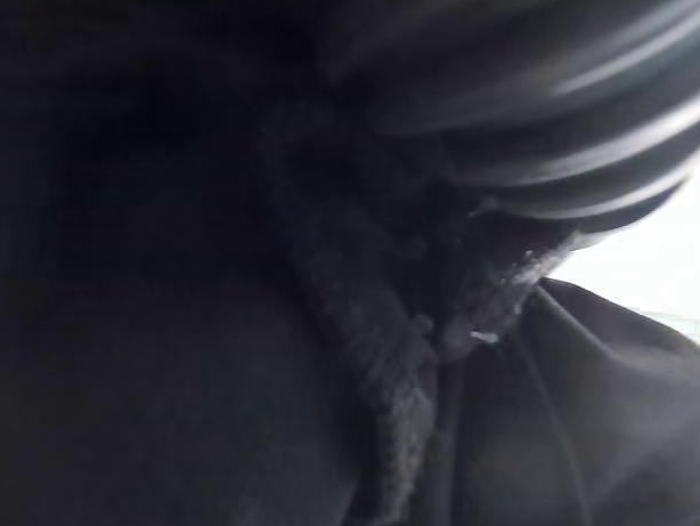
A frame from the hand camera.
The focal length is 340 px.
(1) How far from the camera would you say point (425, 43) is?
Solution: 0.047 m.
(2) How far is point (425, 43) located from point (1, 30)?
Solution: 0.055 m.
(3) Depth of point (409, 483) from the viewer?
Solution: 0.051 m.
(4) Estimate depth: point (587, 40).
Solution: 0.043 m.
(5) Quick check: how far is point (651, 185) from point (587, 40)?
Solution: 0.034 m.
